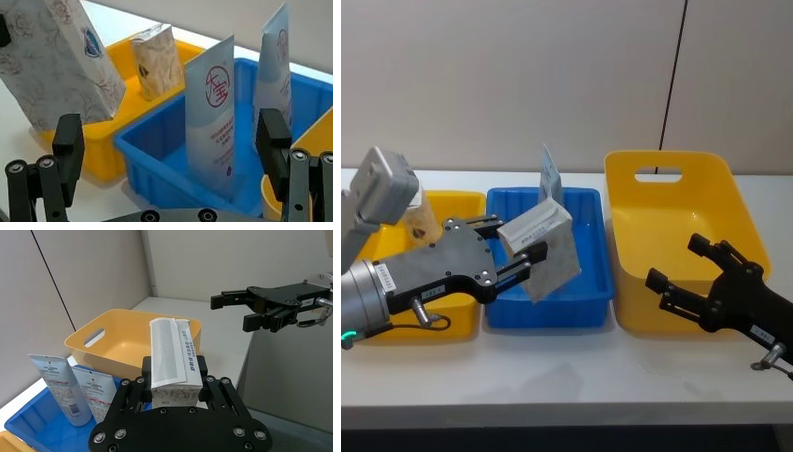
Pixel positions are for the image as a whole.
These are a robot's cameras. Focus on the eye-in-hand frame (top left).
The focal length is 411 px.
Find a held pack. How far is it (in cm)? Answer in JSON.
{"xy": [53, 52], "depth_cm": 24.9}
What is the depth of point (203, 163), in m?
0.374
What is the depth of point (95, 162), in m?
0.462
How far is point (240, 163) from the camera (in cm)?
46.1
